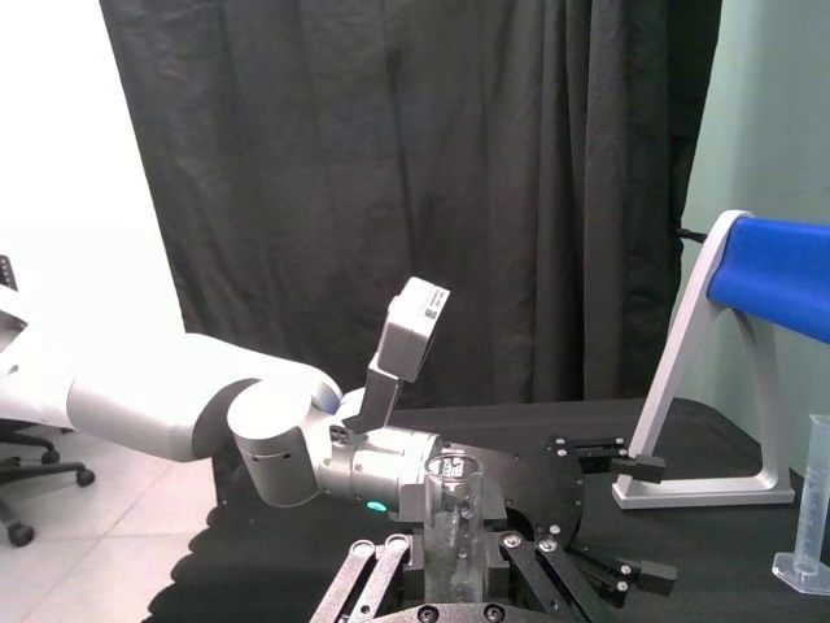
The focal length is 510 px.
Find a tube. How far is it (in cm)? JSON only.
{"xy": [453, 517], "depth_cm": 14.5}
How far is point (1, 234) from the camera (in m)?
1.737
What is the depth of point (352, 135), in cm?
111.9
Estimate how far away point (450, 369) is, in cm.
122.7
